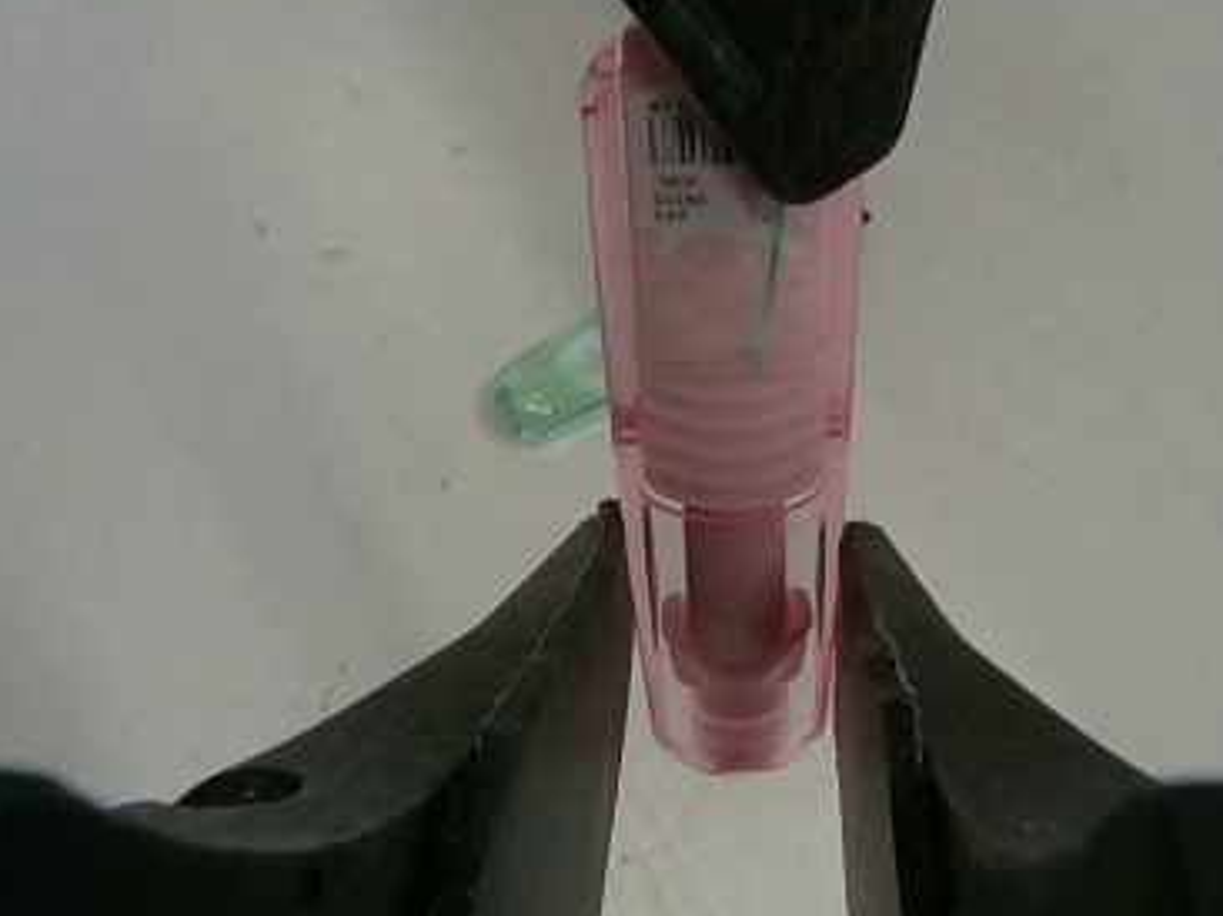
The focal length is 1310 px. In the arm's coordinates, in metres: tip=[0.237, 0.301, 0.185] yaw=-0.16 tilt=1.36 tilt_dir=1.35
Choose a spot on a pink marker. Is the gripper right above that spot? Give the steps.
Pink marker: pixel (726, 285)
Spot straight below the gripper: (734, 553)
Offset right in the picture ≈ -0.009 m
Offset up in the picture ≈ 0.013 m
Picture right, in the arm's axes = (cos(yaw), sin(yaw)) = (cos(-0.16), sin(-0.16)) = (0.987, -0.159)
Picture up, in the arm's axes = (-sin(yaw), cos(yaw)) = (0.159, 0.987)
Move = offset right · picture right + offset up · picture up = -0.009 · (0.987, -0.159) + 0.013 · (0.159, 0.987) = (-0.007, 0.014) m
New position = tip + move = (0.237, 0.301) + (-0.007, 0.014) = (0.230, 0.315) m
Distance to move = √((-0.007)² + 0.014²) = 0.016 m
Lined up (within 0.02 m)? 0.016 < 0.02, so yes
